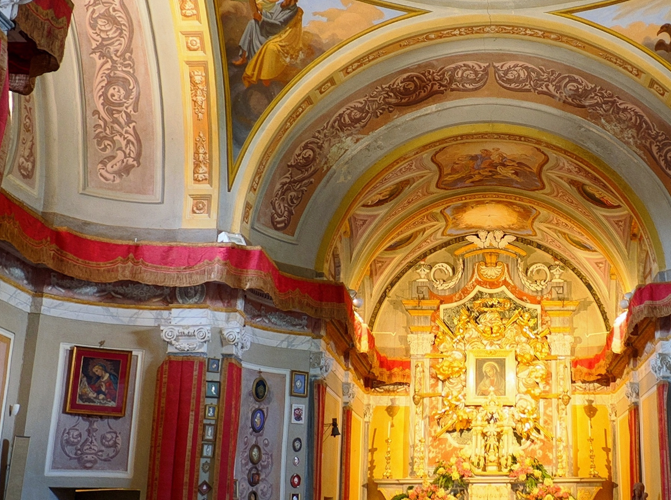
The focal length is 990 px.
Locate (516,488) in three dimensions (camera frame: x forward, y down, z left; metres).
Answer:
(23.97, 5.84, -4.44)

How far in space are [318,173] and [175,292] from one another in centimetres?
349

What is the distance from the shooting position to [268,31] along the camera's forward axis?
1424 cm

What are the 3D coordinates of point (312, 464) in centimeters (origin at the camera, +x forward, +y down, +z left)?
(1631, 345, 33)

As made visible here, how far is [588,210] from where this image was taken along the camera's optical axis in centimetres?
2080

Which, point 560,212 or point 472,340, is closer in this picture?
point 560,212

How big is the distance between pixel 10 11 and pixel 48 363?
8.17 meters

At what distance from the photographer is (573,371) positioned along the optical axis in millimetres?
26061

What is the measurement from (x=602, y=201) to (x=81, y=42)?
10897 mm

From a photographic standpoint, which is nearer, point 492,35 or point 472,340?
point 492,35

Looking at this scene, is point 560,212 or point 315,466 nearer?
point 315,466

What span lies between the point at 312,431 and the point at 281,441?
0.89 metres

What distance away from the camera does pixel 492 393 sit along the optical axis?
25.6 meters

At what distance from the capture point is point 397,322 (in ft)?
91.3

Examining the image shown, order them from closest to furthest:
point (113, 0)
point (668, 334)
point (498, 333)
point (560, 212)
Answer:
1. point (113, 0)
2. point (668, 334)
3. point (560, 212)
4. point (498, 333)

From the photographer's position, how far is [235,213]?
1448cm

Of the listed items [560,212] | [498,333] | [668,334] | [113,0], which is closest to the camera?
[113,0]

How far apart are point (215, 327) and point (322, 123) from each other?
364 cm

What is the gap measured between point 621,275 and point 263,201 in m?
9.58

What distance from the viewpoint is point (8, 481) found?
12400 mm

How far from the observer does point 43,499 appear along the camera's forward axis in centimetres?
1314

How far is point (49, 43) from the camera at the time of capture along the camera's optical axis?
6887 millimetres

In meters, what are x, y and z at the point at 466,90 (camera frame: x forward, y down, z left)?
(16.53, -2.71, -2.22)
